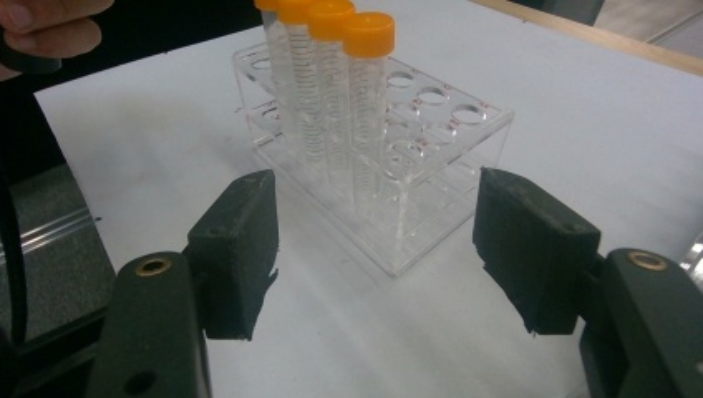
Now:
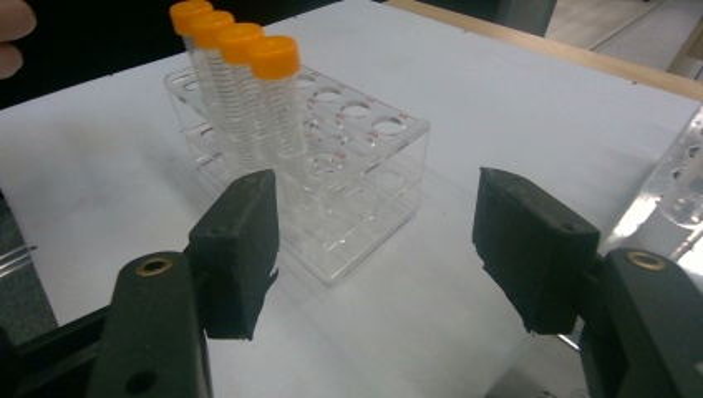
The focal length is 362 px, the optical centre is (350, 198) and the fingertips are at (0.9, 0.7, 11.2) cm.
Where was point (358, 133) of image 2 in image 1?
[437, 120]
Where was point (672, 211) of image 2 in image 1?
out of view
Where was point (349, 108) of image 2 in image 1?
[424, 94]
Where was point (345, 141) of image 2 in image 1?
[424, 128]
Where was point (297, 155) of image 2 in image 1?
[375, 139]
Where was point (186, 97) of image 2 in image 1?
[255, 74]
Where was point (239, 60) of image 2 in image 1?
[328, 37]
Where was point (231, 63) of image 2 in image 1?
[317, 40]
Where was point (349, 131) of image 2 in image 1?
[426, 118]
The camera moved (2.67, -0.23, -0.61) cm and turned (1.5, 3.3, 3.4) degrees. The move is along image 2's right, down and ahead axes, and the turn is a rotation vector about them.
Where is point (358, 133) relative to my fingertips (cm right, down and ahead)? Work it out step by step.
Match in image 1: (437, 120)
Lens distortion: small
With the camera's turn undone = (437, 120) rotated by (-1.5, -3.3, -3.4) degrees = (410, 126)
Parallax in x = 410 - 358 = 52 px
Pixels from centre = 410 - 350 = 60 px
Depth = (focal length · move right - pixels from centre · move ahead) / parallax = (362 · 2.67 - 60 · (-0.61)) / 52 = (966.54 - (-36.6)) / 52 = 1003.14 / 52 = 19.3 cm
Right of the camera = (x - centre x) · depth / focal length = (358 - 350) · 19.3 / 362 = 0.4 cm
Down from the camera = (y - centre y) · depth / focal length = (133 - 198) · 19.3 / 362 = -3.5 cm
From the fingertips = (right, down, depth) - fingertips = (0.4, -3.5, 19.3) - (0.9, 0.7, 11.2) = (-0.5, -4.2, 8.1) cm
Between the fingers? no
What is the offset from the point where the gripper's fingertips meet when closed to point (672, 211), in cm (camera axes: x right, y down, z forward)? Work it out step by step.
Match in image 1: out of view, so can't triangulate
Depth ≈ 14.4 cm
Right of the camera = (x - centre x) · depth / focal length = (672 - 350) · 14.4 / 362 = 12.8 cm
Down from the camera = (y - centre y) · depth / focal length = (211 - 198) · 14.4 / 362 = 0.5 cm
From the fingertips = (right, down, depth) - fingertips = (12.8, 0.5, 14.4) - (0.9, 0.7, 11.2) = (11.9, -0.2, 3.2) cm
Between the fingers? no
